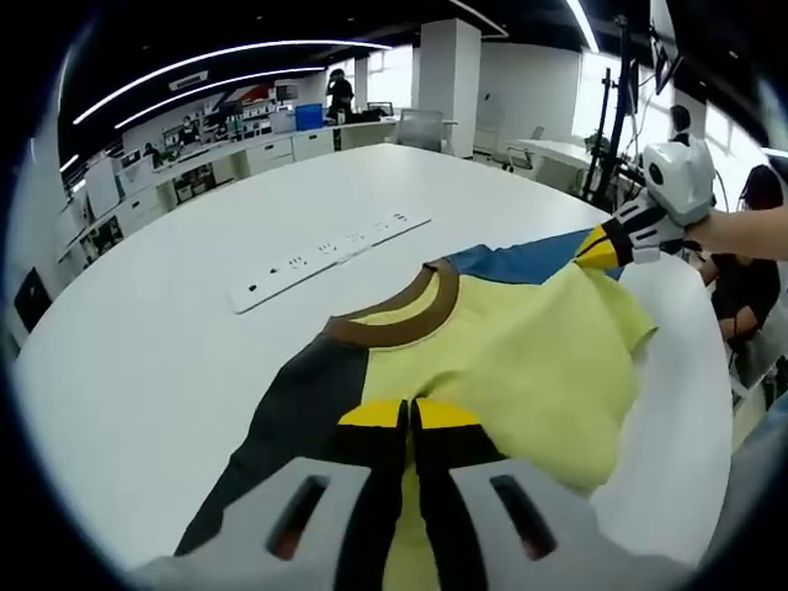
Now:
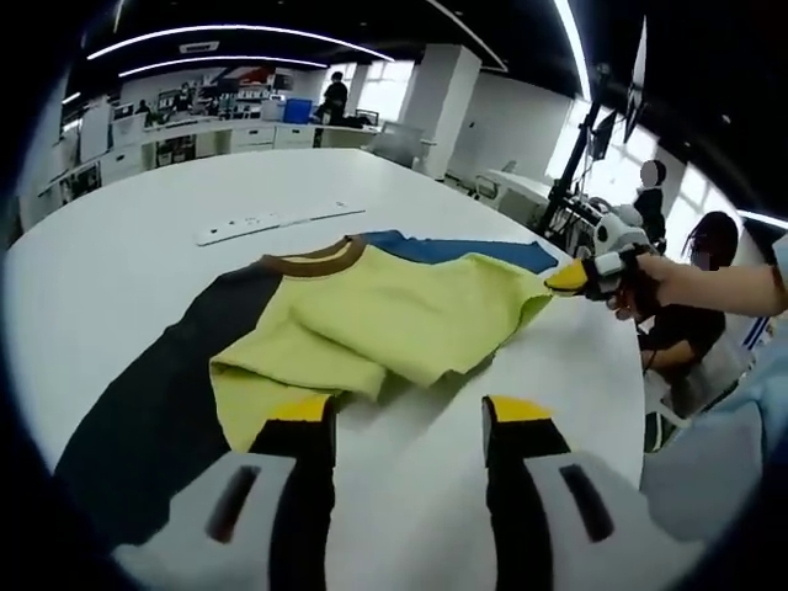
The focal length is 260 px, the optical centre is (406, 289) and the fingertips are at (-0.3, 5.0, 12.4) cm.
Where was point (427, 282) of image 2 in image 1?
[544, 314]
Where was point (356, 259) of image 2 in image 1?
[454, 300]
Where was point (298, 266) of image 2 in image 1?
[385, 330]
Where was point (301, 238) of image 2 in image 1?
[368, 278]
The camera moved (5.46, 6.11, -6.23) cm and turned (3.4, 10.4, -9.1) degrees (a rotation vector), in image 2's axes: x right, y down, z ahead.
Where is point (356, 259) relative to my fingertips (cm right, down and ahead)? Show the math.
Match in image 1: (454, 300)
Lens distortion: small
Without the rotation = (454, 300) rotated by (-3.4, -10.4, 9.1) degrees = (403, 319)
Shift in y = 319 - 259 = 60 px
Pixels from centre = 319 - 289 = 30 px
Depth = (focal length * move down - pixels from centre * move ahead) / shift = (260 * 6.11 - 30 * (-6.23)) / 60 = (1588.6 - (-186.9)) / 60 = 1775.5 / 60 = 29.6 cm
Right of the camera = (x - centre x) * depth / focal length = (356 - 406) * 29.6 / 260 = -5.7 cm
Down from the camera = (y - centre y) * depth / focal length = (259 - 289) * 29.6 / 260 = -3.4 cm
From the fingertips = (right, down, depth) - fingertips = (-5.7, -3.4, 29.6) - (-0.3, 5.0, 12.4) = (-5.4, -8.4, 17.2) cm
If I closed now, would that point be between the fingertips? no
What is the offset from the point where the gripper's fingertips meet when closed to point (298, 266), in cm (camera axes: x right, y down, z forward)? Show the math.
Match in image 1: (385, 330)
Lens distortion: small
Without the rotation = (385, 330) rotated by (-3.4, -10.4, 9.1) degrees = (328, 340)
Shift in y = 340 - 266 = 74 px
Pixels from centre = 340 - 289 = 51 px
Depth = (focal length * move down - pixels from centre * move ahead) / shift = (260 * 6.11 - 51 * (-6.23)) / 74 = (1588.6 - (-317.73)) / 74 = 1906.33 / 74 = 25.8 cm
Right of the camera: about -11.4 cm
Down from the camera: about -2.4 cm
From the fingertips = (right, down, depth) - fingertips = (-11.4, -2.4, 25.8) - (-0.3, 5.0, 12.4) = (-11.1, -7.4, 13.4) cm
If I closed now, would that point be between the fingertips? no
